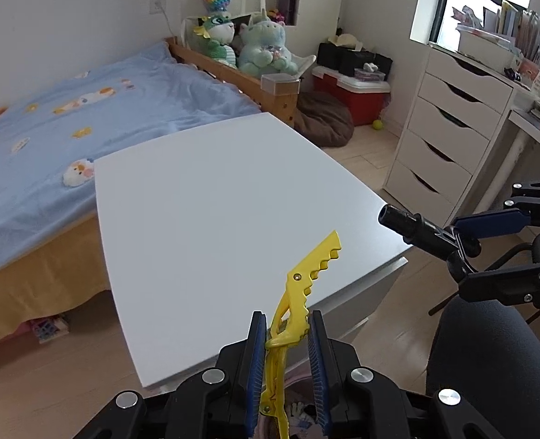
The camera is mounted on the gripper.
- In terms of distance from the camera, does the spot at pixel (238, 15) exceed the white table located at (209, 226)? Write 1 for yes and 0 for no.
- 1
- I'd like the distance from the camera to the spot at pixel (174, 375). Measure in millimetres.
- about 195 mm
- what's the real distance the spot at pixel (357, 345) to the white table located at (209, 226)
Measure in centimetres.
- about 58.5 cm
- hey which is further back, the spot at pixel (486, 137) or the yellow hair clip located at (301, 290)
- the spot at pixel (486, 137)
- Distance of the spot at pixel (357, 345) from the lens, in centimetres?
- about 69.0 cm
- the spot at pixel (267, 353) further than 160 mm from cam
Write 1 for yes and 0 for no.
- 0
